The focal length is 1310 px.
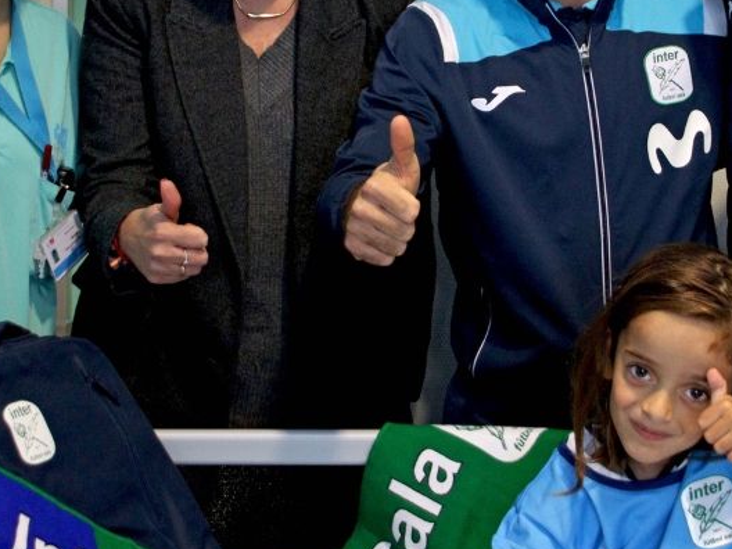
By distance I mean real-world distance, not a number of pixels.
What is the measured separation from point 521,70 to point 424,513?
706 mm

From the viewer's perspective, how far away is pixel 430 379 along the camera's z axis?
2.81 meters

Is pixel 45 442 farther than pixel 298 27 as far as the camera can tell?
No

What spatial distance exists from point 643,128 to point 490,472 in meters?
0.59

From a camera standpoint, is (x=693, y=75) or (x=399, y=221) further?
(x=693, y=75)

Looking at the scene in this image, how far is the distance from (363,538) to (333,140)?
2.11 ft

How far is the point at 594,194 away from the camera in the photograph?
2.03 m

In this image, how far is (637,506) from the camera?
1.84 m

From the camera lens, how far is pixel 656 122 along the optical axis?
2059 mm

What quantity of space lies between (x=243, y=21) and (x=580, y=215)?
0.67 metres

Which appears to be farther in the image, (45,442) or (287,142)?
(287,142)

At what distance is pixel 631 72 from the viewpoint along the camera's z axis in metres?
2.07

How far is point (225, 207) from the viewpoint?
7.14 feet

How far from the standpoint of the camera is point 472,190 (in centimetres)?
206

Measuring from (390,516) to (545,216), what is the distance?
52cm

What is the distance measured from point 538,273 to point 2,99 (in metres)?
0.89

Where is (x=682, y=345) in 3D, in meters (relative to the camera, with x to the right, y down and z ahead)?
(0.43, 0.10, 1.76)

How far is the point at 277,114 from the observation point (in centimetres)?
221

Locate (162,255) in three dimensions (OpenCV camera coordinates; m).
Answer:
(-0.30, -0.03, 1.95)

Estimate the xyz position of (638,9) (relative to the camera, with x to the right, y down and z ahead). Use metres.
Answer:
(0.45, -0.44, 2.12)

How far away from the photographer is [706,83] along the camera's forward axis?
2.11m
